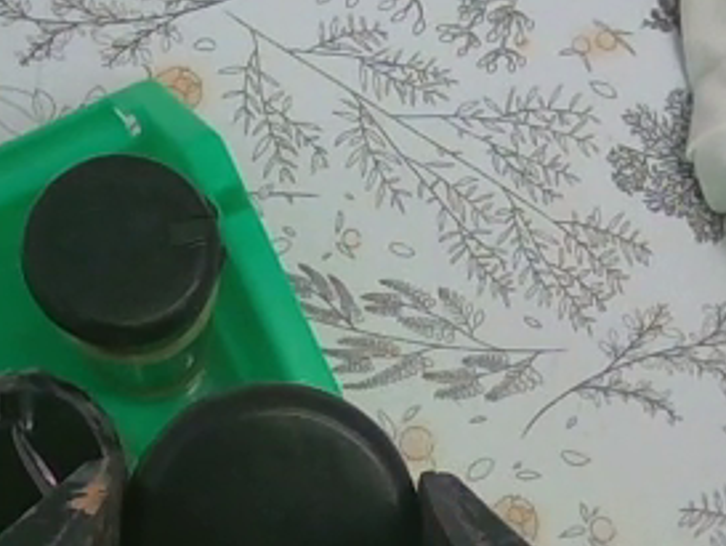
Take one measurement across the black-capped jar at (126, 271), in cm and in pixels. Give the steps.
True size ≈ 4.0 cm
Edge pixels: (23, 249), (216, 290)
Apparent size = √((216 - 23)² + (290 - 249)²) = 197 px
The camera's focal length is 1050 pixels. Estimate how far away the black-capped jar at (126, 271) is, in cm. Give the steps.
Depth = focal length × true size / apparent size = 1050 × 4.0 / 197 = 21.3 cm
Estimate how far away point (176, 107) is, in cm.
27.3
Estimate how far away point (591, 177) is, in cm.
34.1
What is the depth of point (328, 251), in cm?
33.0
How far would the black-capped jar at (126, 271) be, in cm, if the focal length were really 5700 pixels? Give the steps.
Depth = focal length × true size / apparent size = 5700 × 4.0 / 197 = 115.7 cm
